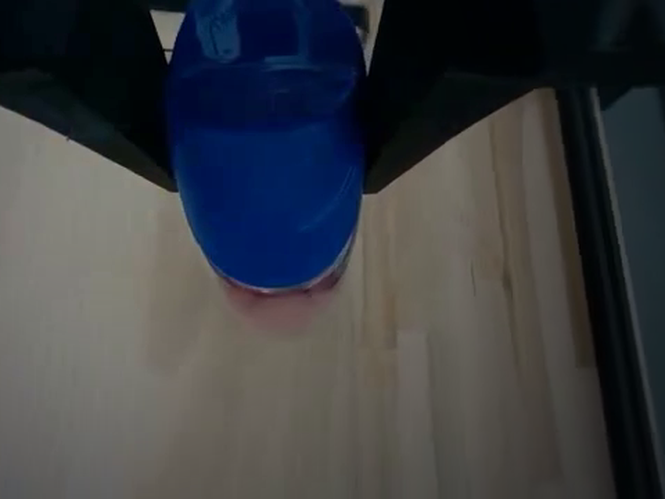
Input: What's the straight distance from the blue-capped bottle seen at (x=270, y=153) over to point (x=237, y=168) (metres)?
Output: Best guess: 0.007 m.
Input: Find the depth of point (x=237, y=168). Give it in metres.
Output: The depth is 0.082 m.
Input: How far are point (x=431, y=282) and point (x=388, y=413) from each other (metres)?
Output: About 0.099 m.
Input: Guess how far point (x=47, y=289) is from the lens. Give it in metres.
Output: Maybe 0.163 m.
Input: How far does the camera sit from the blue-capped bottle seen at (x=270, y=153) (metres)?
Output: 0.081 m from the camera.
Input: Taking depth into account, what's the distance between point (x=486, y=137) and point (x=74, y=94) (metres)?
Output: ~0.364 m
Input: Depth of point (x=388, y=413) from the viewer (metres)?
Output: Depth: 0.310 m.
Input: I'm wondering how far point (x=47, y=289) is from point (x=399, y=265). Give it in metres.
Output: It's about 0.236 m.
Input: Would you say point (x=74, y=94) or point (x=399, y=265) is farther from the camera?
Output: Point (x=399, y=265) is further.
